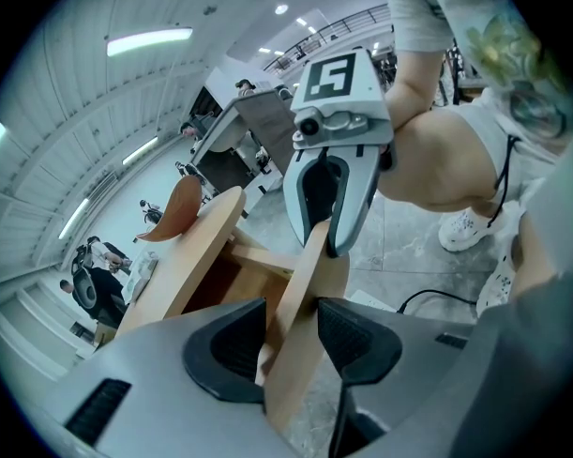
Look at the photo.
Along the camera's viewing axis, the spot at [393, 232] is 50.0 cm out.
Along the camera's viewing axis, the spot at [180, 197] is 27.4 cm out.
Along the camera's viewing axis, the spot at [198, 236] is 21.4 cm out.
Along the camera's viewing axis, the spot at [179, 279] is 13.9 cm out.
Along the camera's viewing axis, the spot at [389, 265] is 43.0 cm out.
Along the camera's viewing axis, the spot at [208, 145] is 82.2 cm out.
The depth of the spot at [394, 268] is 41.1 cm.
